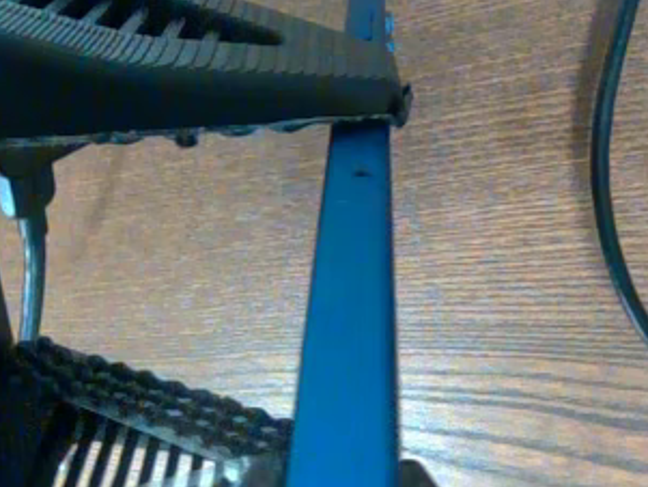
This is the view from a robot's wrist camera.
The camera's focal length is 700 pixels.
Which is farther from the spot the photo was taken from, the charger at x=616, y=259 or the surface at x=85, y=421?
charger at x=616, y=259

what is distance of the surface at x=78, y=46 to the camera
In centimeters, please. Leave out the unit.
7.2

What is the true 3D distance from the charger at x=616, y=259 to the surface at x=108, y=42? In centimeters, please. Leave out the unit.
14.4

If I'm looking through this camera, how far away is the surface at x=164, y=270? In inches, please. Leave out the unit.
11.6

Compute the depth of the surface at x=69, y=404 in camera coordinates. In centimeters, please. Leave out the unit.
14.8

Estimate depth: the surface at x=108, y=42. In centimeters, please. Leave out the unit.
7.5

